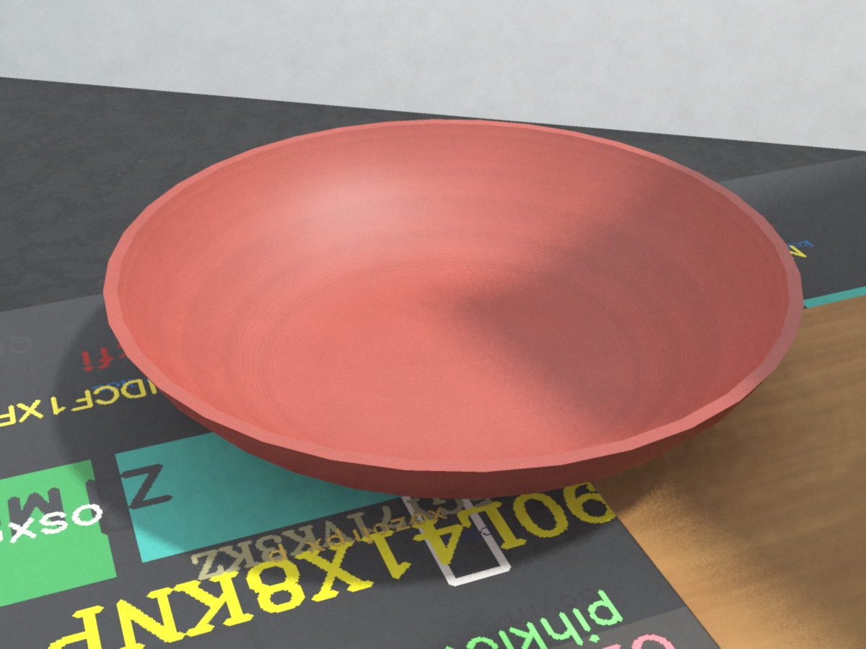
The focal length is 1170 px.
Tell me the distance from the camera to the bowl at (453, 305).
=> Its depth is about 31.0 centimetres.
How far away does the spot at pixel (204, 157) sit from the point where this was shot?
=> Somewhere near 243.9 centimetres.
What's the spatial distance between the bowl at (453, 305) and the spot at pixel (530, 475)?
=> Roughly 10.6 centimetres.
